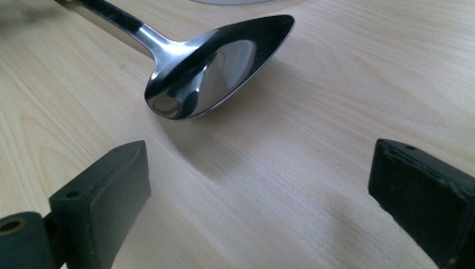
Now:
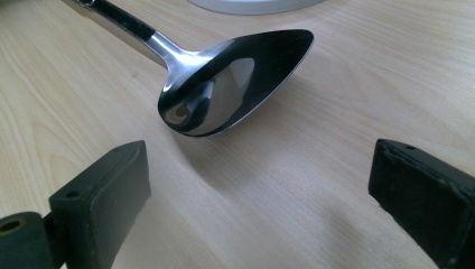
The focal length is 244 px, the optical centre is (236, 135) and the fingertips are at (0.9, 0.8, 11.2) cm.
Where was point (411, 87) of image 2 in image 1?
[393, 70]
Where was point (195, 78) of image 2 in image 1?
[182, 67]
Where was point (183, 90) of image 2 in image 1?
[169, 78]
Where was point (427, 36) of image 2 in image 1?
[408, 20]
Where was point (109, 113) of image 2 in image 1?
[97, 104]
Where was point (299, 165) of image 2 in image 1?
[284, 147]
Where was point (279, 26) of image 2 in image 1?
[264, 14]
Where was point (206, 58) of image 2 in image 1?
[192, 48]
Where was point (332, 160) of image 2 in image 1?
[315, 142]
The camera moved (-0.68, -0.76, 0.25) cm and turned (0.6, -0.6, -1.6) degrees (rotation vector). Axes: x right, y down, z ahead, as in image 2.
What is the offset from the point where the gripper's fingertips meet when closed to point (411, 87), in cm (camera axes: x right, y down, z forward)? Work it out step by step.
Same point in image 1: (393, 70)
Lens distortion: small
Corrected for the turn = (393, 70) rotated by (-0.6, 0.6, 1.6) degrees = (398, 77)
Disparity in x = 398 - 411 = -13 px
Pixels from centre = 398 - 236 = 162 px
Depth = (focal length * move right - pixels from centre * move ahead) / disparity = (244 * (-0.68) - 162 * 0.25) / (-13) = (-165.92 - 40.5) / (-13) = -206.42 / (-13) = 15.9 cm
Right of the camera ≈ 11.6 cm
Down from the camera ≈ -3.1 cm
Offset = (right, down, depth) - fingertips = (11.6, -3.1, 15.9) - (0.9, 0.8, 11.2) = (10.7, -3.9, 4.7) cm
Between the fingers? no
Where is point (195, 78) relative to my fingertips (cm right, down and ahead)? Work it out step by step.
Same point in image 1: (182, 67)
Lens distortion: small
Corrected for the turn = (182, 67) rotated by (-0.6, 0.6, 1.6) degrees = (187, 68)
Disparity in y = 68 - 78 = -10 px
Pixels from centre = 68 - 135 = -67 px
Depth = (focal length * move down - pixels from centre * move ahead) / disparity = (244 * (-0.76) - (-67) * 0.25) / (-10) = (-185.44 - (-16.75)) / (-10) = -168.69 / (-10) = 16.9 cm
Right of the camera = (x - centre x) * depth / focal length = (195 - 236) * 16.9 / 244 = -2.8 cm
Down from the camera = (y - centre y) * depth / focal length = (78 - 135) * 16.9 / 244 = -3.9 cm
Offset = (right, down, depth) - fingertips = (-2.8, -3.9, 16.9) - (0.9, 0.8, 11.2) = (-3.7, -4.7, 5.7) cm
Between the fingers? no
